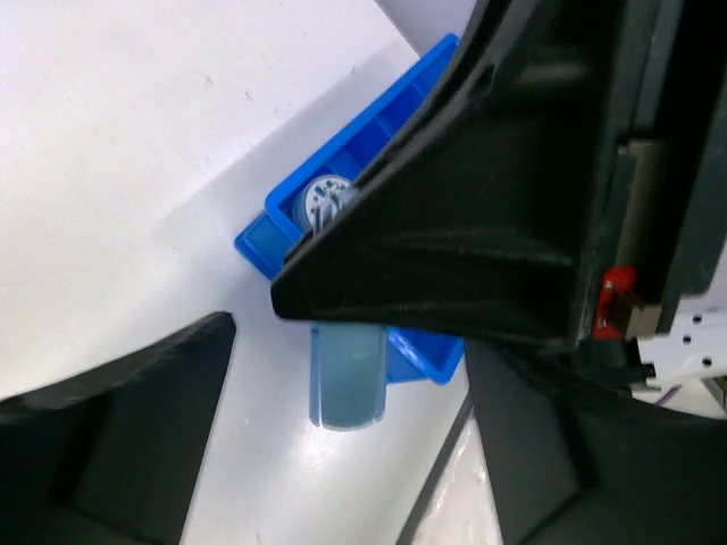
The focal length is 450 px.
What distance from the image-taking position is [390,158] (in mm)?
124

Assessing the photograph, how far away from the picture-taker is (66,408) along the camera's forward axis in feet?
0.231

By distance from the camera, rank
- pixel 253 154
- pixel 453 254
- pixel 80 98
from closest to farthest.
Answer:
pixel 453 254 < pixel 80 98 < pixel 253 154

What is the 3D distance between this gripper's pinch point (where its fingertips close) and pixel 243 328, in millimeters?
228

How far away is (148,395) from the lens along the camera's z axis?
3.72 inches

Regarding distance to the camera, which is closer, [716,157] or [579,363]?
[716,157]

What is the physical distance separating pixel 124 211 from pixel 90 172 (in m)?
0.037

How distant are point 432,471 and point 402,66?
18.78 inches

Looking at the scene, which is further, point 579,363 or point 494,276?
point 579,363

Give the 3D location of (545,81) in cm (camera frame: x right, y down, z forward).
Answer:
(3.6, -3.8, 8.7)

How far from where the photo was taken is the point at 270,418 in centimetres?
35.0

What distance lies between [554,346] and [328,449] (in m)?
0.298

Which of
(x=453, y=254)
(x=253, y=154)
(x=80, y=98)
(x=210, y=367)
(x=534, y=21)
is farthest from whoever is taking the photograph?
(x=253, y=154)

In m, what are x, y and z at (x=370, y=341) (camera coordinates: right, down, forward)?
(0.002, 0.020, 0.139)

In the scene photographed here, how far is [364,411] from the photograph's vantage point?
0.145 m

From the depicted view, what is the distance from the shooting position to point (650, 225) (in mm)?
97

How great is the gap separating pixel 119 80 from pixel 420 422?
0.399 metres

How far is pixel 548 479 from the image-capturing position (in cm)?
8.2

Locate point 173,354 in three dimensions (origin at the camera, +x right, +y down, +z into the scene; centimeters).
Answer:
(-4.6, 1.9, 10.7)

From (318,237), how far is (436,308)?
0.037 metres

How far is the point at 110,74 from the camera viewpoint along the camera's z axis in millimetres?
356

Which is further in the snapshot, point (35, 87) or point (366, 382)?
point (35, 87)

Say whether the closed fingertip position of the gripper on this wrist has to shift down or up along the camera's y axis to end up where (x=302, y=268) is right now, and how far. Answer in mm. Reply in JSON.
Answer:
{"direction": "up", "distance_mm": 19}

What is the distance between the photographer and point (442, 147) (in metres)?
0.100

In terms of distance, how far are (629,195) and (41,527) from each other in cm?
12.2

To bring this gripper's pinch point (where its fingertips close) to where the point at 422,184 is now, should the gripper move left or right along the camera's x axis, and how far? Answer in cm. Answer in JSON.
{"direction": "right", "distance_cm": 2.0}

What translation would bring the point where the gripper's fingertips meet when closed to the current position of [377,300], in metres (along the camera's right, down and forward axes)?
(0.010, -0.010, -0.028)
